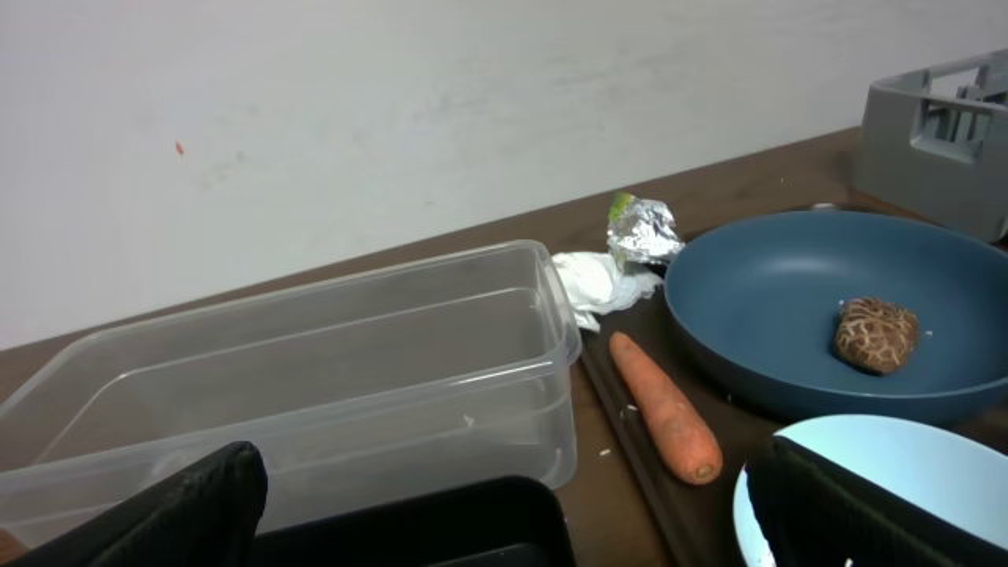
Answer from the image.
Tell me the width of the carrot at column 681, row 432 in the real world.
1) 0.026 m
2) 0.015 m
1
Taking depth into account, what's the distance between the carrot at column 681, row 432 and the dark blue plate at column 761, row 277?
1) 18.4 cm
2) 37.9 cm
1
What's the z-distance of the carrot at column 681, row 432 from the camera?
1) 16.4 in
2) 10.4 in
2
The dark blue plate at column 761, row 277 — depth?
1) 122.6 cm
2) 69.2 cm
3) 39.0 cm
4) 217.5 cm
3
